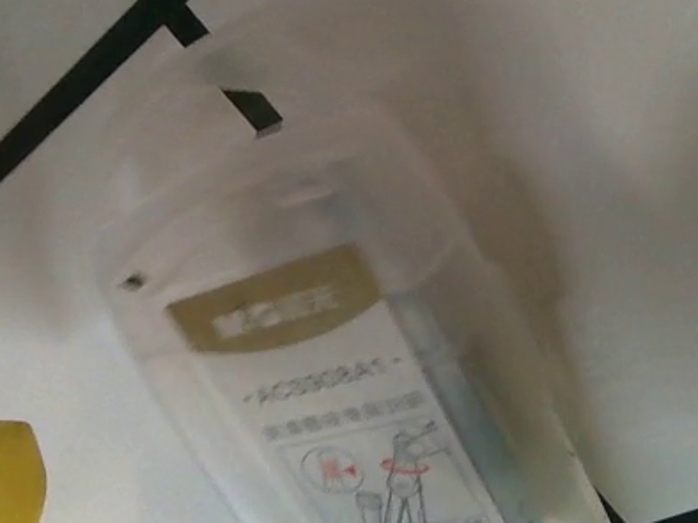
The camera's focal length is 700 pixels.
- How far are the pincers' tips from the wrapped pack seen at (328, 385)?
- 1.9 centimetres.
